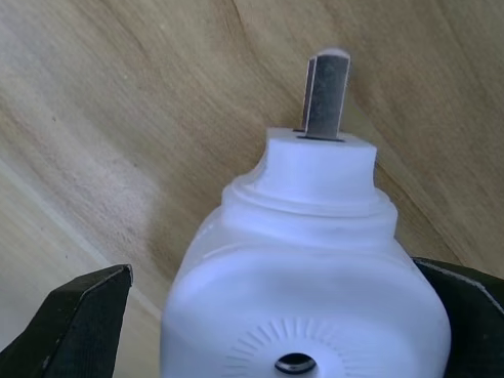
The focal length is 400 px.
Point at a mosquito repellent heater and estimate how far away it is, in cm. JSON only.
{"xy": [305, 362], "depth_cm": 8.0}
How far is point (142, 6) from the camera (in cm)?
9.4
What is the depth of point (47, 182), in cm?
11.8
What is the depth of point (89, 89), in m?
0.10
